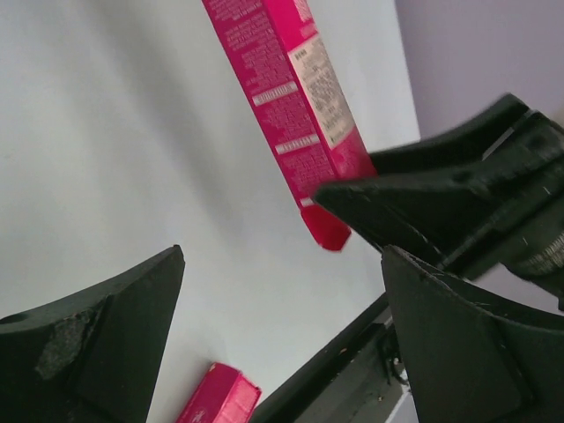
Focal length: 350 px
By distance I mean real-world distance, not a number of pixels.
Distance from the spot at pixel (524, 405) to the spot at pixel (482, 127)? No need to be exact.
about 0.18 m
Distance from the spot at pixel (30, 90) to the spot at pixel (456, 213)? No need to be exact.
about 0.26 m
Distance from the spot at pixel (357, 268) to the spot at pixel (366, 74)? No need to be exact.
about 0.31 m
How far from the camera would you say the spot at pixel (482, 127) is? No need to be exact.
about 0.20 m
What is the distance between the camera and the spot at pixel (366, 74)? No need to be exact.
about 0.55 m
